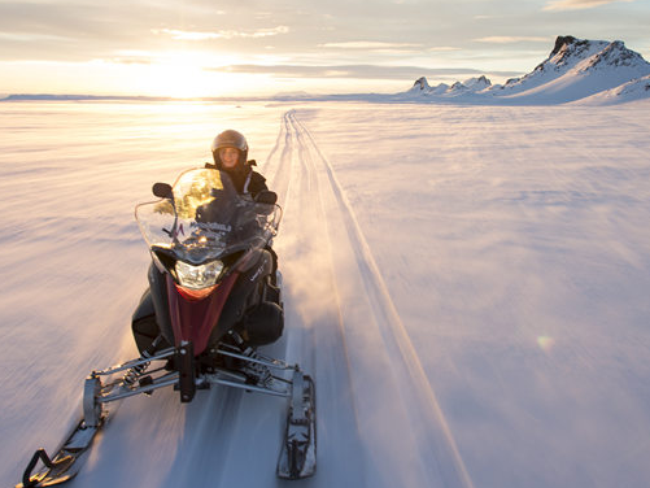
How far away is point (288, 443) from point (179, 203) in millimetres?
1860

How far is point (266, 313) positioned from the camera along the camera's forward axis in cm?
329

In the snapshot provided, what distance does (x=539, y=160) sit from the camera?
12.2 metres

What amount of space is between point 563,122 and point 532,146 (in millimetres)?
11643

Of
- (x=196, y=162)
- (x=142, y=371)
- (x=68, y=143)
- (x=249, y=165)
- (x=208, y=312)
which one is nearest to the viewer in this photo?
(x=208, y=312)

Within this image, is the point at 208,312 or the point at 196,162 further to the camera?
the point at 196,162

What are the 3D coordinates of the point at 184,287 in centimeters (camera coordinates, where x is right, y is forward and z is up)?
(-87, 285, -27)

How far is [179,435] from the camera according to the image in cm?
291

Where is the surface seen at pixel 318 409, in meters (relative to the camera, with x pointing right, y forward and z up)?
(-0.04, 3.10, -1.15)

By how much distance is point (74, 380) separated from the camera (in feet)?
11.2

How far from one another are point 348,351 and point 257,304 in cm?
92

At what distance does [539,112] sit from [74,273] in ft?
131

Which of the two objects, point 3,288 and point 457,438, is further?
point 3,288

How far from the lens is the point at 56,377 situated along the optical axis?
3461mm

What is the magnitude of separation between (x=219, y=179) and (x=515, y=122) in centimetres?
2618

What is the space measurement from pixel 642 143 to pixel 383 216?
12.1m

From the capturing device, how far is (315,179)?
35.4ft

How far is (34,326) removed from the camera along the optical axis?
4.19 metres

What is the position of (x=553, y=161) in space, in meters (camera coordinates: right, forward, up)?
(6.28, 11.89, 2.26)

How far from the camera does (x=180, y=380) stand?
2.62 m

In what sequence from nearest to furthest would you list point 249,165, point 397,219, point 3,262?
point 249,165
point 3,262
point 397,219

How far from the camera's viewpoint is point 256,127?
94.4 feet

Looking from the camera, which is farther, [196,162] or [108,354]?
[196,162]
